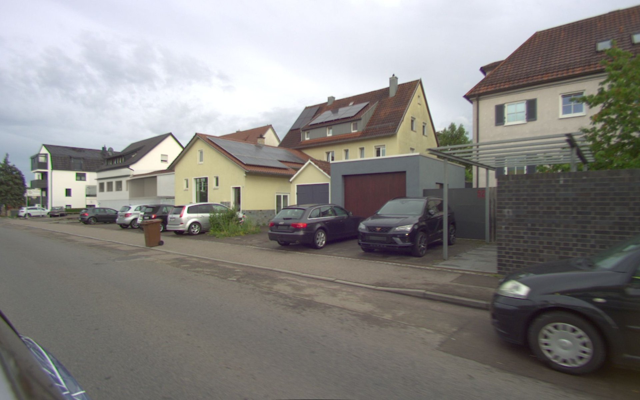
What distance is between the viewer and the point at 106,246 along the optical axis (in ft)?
41.7

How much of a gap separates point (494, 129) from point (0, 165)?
3477 inches

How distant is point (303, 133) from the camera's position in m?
32.6

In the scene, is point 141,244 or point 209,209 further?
point 209,209

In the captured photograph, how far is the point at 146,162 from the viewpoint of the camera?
4845 centimetres

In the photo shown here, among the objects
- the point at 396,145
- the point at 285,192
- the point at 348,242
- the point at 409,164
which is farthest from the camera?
the point at 396,145

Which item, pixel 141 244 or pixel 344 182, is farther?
pixel 344 182

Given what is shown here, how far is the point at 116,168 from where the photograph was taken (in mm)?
49378

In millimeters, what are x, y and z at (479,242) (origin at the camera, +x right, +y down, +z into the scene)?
(5450, 1397, 11052)

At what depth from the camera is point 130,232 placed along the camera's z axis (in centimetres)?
1873

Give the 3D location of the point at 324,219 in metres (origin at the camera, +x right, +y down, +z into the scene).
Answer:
(0.32, 0.68, 11.08)

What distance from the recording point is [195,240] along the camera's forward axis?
1377 centimetres

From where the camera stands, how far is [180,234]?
16.3m

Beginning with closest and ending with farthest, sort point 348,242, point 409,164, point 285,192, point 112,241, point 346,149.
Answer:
point 348,242 → point 409,164 → point 112,241 → point 285,192 → point 346,149

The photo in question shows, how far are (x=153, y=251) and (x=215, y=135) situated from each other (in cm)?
1509

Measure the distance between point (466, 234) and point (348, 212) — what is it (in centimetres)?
444

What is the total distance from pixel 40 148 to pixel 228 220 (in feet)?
214

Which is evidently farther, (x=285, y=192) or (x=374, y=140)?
(x=374, y=140)

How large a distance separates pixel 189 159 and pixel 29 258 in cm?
1641

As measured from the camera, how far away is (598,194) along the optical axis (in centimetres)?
567

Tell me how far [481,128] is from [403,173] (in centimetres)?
835

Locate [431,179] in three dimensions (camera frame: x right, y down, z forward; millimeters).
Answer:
(4926, -804, 14074)

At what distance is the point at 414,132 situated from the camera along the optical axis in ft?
94.2
